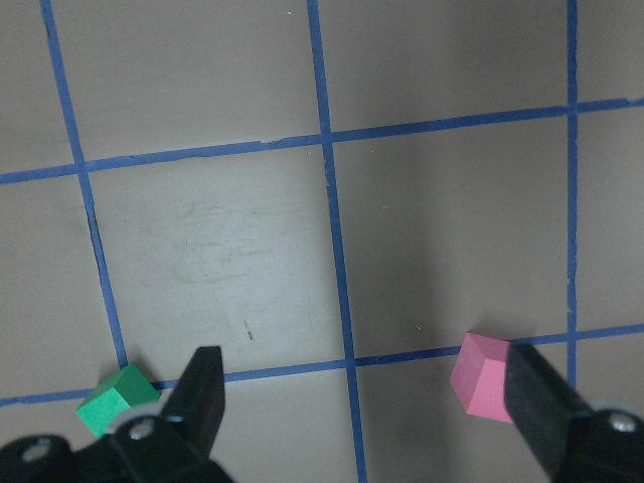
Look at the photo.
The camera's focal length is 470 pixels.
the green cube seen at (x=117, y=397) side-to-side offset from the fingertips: 22.2 centimeters left
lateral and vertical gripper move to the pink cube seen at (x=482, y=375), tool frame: 12.6 centimeters right, 14.7 centimeters down
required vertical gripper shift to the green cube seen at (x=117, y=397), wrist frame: 17.1 centimeters down
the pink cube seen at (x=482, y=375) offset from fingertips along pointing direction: 26.4 centimeters
